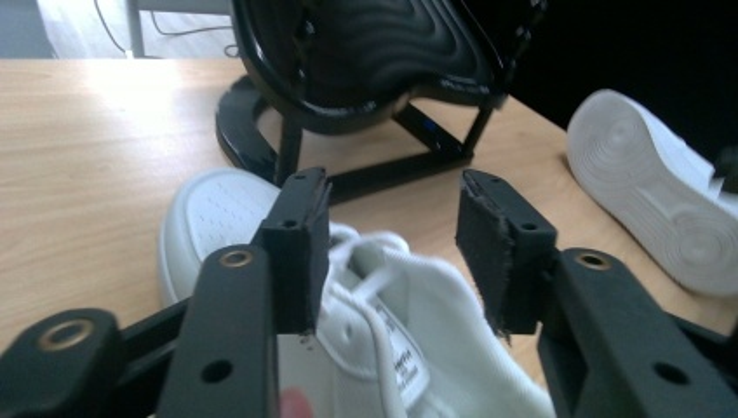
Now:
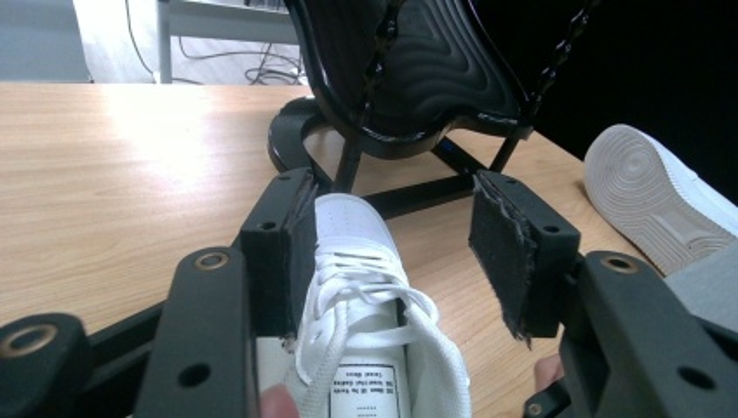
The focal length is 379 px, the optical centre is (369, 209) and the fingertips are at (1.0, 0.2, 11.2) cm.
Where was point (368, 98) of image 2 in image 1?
[302, 65]
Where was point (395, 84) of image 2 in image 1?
[349, 50]
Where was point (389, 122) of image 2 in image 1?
[333, 93]
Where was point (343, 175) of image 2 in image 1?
[285, 155]
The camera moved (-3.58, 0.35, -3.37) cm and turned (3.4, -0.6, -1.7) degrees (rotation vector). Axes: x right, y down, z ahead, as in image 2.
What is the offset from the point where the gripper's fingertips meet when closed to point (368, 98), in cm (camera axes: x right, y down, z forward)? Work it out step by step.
In image 1: (302, 65)
Lens distortion: small
Corrected for the turn = (302, 65) rotated by (-3.4, 0.6, 1.7) degrees = (311, 89)
Disparity in x = 311 − 368 = -57 px
Pixels from centre = 311 − 369 = -58 px
Depth = (focal length × move right − pixels from centre × move ahead) / disparity = (379 × (-3.58) − (-58) × (-3.37)) / (-57) = (-1356.82 − 195.46) / (-57) = -1552.28 / (-57) = 27.2 cm
Right of the camera = (x − centre x) × depth / focal length = (368 − 369) × 27.2 / 379 = -0.1 cm
Down from the camera = (y − centre y) × depth / focal length = (98 − 209) × 27.2 / 379 = -8.0 cm
From the fingertips = (right, down, depth) − fingertips = (-0.1, -8.0, 27.2) − (1.0, 0.2, 11.2) = (-1.1, -8.2, 16.0) cm
Is that point where the fingertips would close? no
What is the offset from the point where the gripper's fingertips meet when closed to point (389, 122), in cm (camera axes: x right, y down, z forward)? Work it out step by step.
In image 1: (333, 93)
Lens distortion: small
Corrected for the turn = (333, 93) rotated by (-3.4, 0.6, 1.7) degrees = (341, 116)
Disparity in x = 341 − 389 = -48 px
Pixels from centre = 341 − 369 = -28 px
Depth = (focal length × move right − pixels from centre × move ahead) / disparity = (379 × (-3.58) − (-28) × (-3.37)) / (-48) = (-1356.82 − 94.36) / (-48) = -1451.18 / (-48) = 30.2 cm
Right of the camera = (x − centre x) × depth / focal length = (389 − 369) × 30.2 / 379 = 1.6 cm
Down from the camera = (y − centre y) × depth / focal length = (122 − 209) × 30.2 / 379 = -6.9 cm
From the fingertips = (right, down, depth) − fingertips = (1.6, -6.9, 30.2) − (1.0, 0.2, 11.2) = (0.6, -7.1, 19.0) cm
Is that point where the fingertips would close? no
